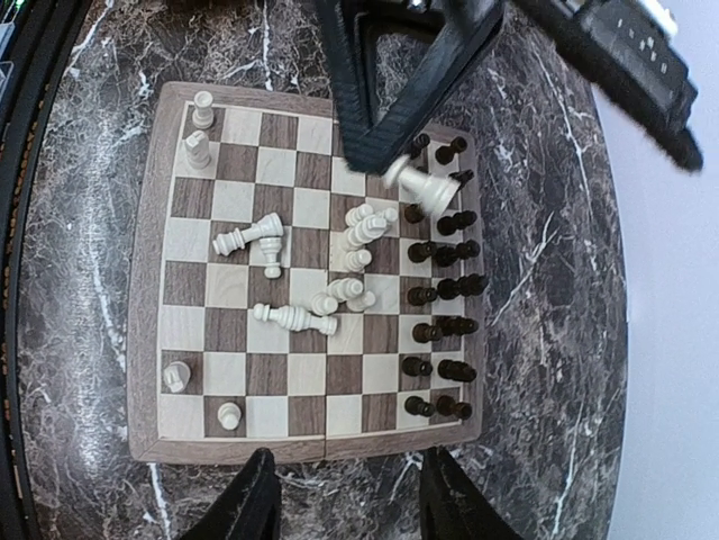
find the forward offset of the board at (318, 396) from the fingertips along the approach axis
14.2 cm.

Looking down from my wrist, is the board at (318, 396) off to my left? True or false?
True.

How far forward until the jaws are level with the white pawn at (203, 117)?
21.6 cm.

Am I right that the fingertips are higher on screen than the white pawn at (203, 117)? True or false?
False.

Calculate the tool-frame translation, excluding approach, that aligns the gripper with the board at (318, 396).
Left 2.3 cm, down 11.1 cm.

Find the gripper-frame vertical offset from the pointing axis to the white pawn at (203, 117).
Up 7.9 cm.

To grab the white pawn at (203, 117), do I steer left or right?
Left.

